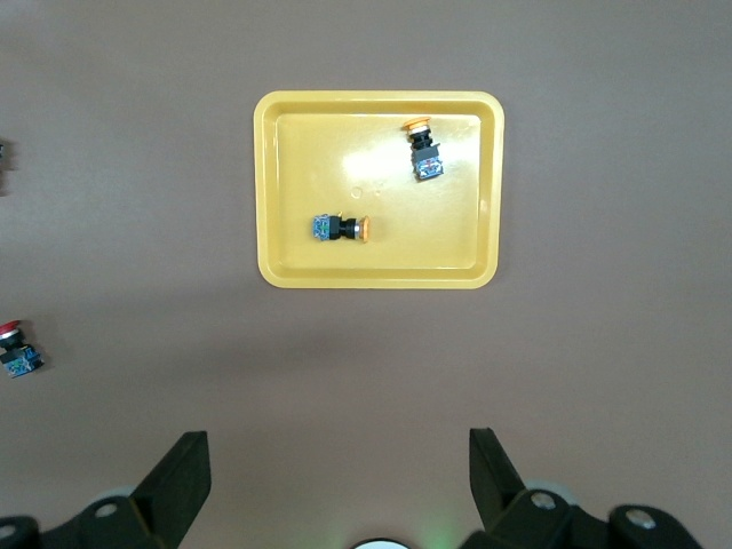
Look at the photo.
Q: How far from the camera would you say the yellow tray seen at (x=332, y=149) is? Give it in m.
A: 0.615 metres or so.
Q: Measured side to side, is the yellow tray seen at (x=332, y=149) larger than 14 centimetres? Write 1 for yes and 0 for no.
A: 1
